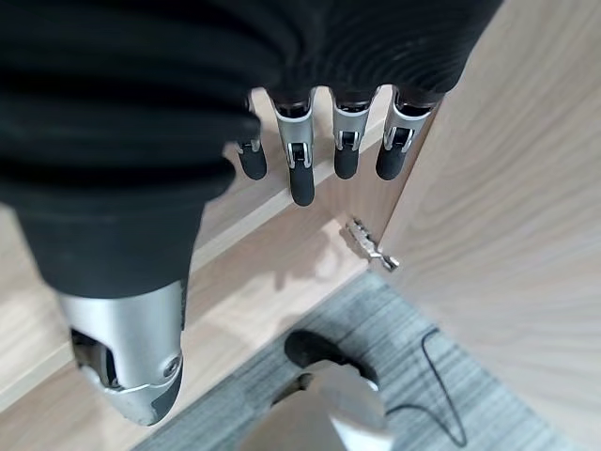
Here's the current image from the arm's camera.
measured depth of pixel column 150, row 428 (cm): 52.0
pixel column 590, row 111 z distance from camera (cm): 13.7
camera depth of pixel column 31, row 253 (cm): 6.5
